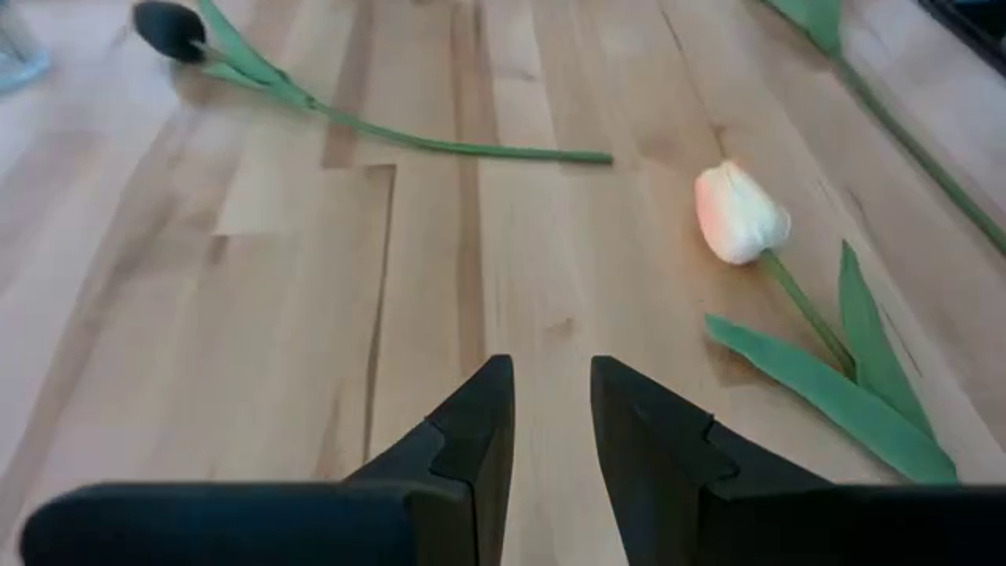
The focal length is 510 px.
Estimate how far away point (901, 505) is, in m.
0.04
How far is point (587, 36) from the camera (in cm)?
34.6
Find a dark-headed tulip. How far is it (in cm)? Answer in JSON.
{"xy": [165, 29], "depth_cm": 32.3}
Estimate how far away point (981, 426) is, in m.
0.18
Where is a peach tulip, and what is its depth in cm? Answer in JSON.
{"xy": [739, 213], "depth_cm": 21.0}
